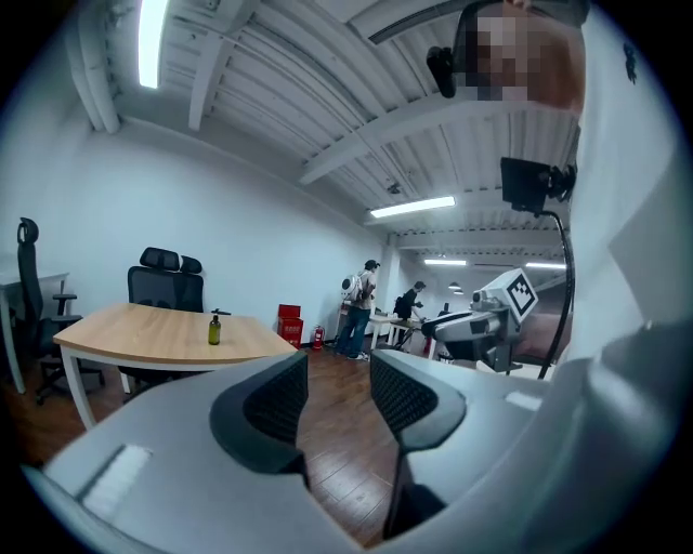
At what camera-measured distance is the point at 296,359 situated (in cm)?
8.3

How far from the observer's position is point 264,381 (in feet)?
0.194

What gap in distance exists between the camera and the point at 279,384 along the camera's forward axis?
67 millimetres
